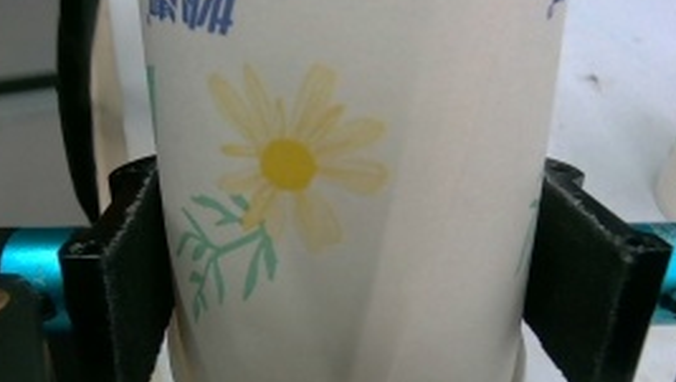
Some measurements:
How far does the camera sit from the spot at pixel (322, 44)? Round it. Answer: ~7 cm
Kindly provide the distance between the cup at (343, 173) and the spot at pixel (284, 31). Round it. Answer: ~2 cm
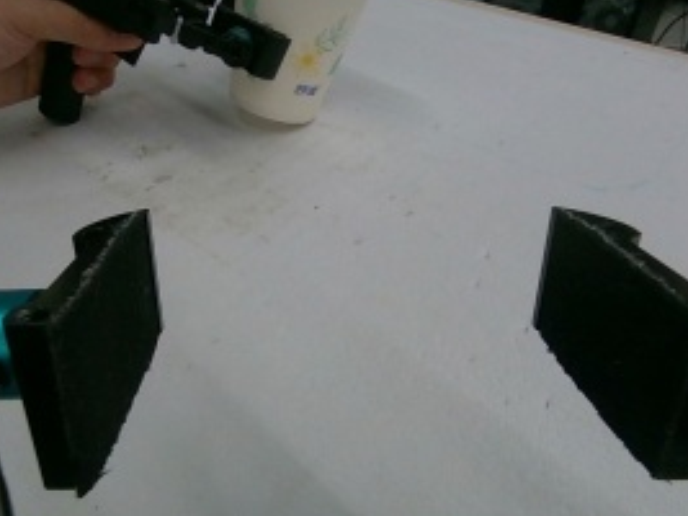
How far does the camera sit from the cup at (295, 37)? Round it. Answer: ~29 cm
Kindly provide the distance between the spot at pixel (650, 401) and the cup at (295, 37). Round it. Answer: ~26 cm
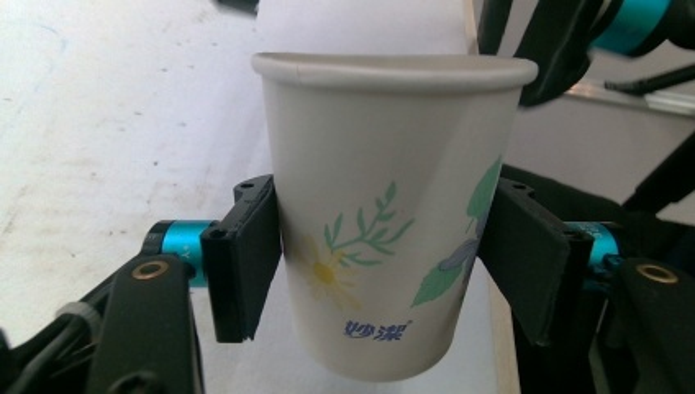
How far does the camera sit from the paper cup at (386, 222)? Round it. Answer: ~7 cm
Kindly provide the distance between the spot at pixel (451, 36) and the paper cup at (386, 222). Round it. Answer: ~27 cm
